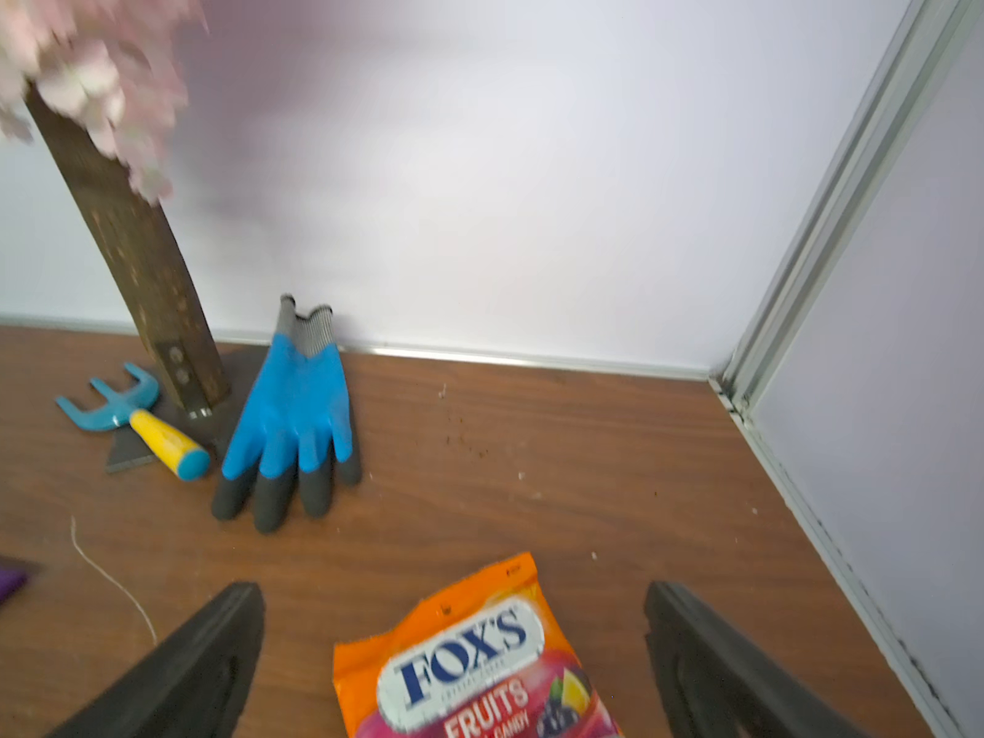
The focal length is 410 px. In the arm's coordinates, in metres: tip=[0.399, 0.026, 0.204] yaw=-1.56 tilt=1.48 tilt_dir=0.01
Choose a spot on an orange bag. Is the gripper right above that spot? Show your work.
Orange bag: pixel (474, 670)
Where the gripper would land: below the image
Error right in the image ~ 0.017 m
Error up in the image ~ 0.059 m
Image right, in the arm's axes = (cos(yaw), sin(yaw)) = (cos(-1.56), sin(-1.56)) = (0.011, -1.000)
Image up, in the arm's axes = (-sin(yaw), cos(yaw)) = (1.000, 0.011)
Move = error right * image right + error up * image up = 0.017 * (0.011, -1.000) + 0.059 * (1.000, 0.011) = (0.059, -0.016) m
Goal = tip + move = (0.399, 0.026) + (0.059, -0.016) = (0.458, 0.010) m
Distance to move = sqrt(0.059**2 + (-0.016)**2) = 0.061 m
Lined up (within 0.02 m)? 0.061 >= 0.02, so no
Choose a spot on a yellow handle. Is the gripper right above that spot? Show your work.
Yellow handle: pixel (170, 444)
Where the gripper would land: below the image
Error right in the image ~ -0.229 m
Error up in the image ~ 0.208 m
Image right, in the arm's axes = (cos(yaw), sin(yaw)) = (cos(-1.56), sin(-1.56)) = (0.011, -1.000)
Image up, in the arm's axes = (-sin(yaw), cos(yaw)) = (1.000, 0.011)
Move = error right * image right + error up * image up = -0.229 * (0.011, -1.000) + 0.208 * (1.000, 0.011) = (0.205, 0.231) m
Goal = tip + move = (0.399, 0.026) + (0.205, 0.231) = (0.604, 0.257) m
Distance to move = sqrt(0.205**2 + 0.231**2) = 0.309 m
Lined up (within 0.02 m)? 0.309 >= 0.02, so no
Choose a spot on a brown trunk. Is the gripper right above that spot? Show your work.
Brown trunk: pixel (129, 226)
Where the gripper would land: below the image
Error right in the image ~ -0.234 m
Error up in the image ~ 0.263 m
Image right, in the arm's axes = (cos(yaw), sin(yaw)) = (cos(-1.56), sin(-1.56)) = (0.011, -1.000)
Image up, in the arm's axes = (-sin(yaw), cos(yaw)) = (1.000, 0.011)
Move = error right * image right + error up * image up = -0.234 * (0.011, -1.000) + 0.263 * (1.000, 0.011) = (0.260, 0.237) m
Goal = tip + move = (0.399, 0.026) + (0.260, 0.237) = (0.659, 0.263) m
Distance to move = sqrt(0.260**2 + 0.237**2) = 0.352 m
Lined up (within 0.02 m)? 0.352 >= 0.02, so no
